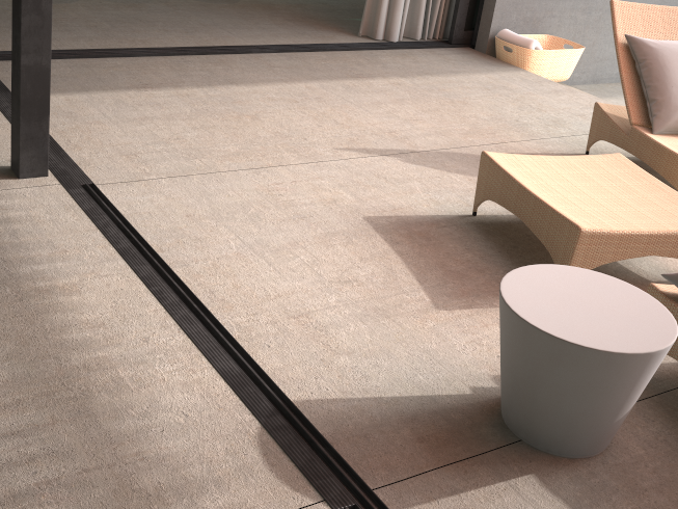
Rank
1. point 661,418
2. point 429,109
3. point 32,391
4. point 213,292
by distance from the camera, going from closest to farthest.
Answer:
1. point 32,391
2. point 661,418
3. point 213,292
4. point 429,109

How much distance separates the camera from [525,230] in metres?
4.00

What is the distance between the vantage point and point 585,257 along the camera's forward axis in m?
3.39

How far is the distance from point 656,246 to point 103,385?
209 cm

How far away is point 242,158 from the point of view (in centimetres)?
430

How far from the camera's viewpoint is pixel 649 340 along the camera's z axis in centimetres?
243

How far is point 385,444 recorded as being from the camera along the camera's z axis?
2.53 meters

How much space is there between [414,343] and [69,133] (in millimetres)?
2152

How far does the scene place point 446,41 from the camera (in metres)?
7.17

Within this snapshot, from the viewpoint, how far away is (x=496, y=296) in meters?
3.40

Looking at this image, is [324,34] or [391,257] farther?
[324,34]

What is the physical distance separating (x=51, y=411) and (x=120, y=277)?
0.76m

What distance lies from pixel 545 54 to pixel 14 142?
4320 millimetres

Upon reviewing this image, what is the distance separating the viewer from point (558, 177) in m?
3.85

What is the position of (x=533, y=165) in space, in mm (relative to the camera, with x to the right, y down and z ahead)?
(821, -379, 3920)

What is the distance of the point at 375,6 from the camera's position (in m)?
6.79

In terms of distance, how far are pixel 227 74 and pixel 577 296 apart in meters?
3.47

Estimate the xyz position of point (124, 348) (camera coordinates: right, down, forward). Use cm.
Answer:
(-63, 28, 271)

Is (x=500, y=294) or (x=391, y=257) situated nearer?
(x=500, y=294)

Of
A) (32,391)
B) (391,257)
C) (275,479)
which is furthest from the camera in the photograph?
(391,257)

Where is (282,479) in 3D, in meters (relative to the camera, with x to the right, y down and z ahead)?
(-0.14, 0.55, 2.31)

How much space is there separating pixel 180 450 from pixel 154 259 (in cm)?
103

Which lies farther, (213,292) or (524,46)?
(524,46)
